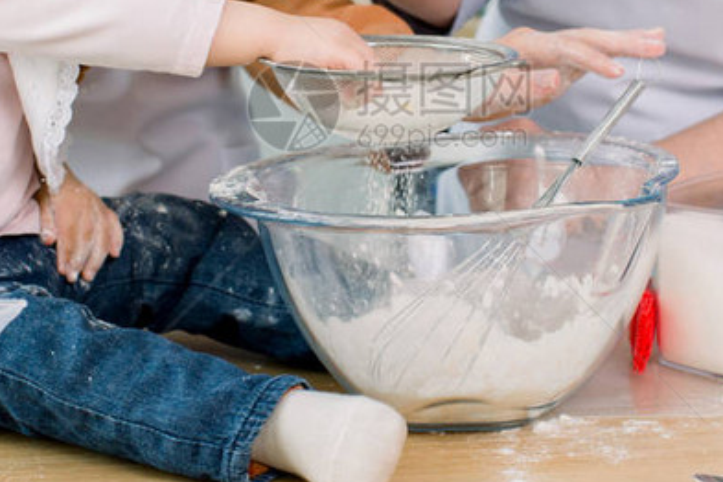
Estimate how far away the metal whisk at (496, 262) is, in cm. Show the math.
Edge pixels: (638, 78), (640, 370)
Physical span ≈ 18.5 cm
Span in the image = √((640 - 638)² + (370 - 78)²) = 292 px
Focal length ≈ 1490 px
Depth = focal length × physical span / span in the image = 1490 × 18.5 / 292 = 94.4 cm
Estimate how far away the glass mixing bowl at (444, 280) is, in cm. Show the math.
Edge pixels: (209, 195), (664, 195)
Physical span ≈ 29.2 cm
Span in the image = 664 - 209 = 455 px
Depth = focal length × physical span / span in the image = 1490 × 29.2 / 455 = 95.6 cm
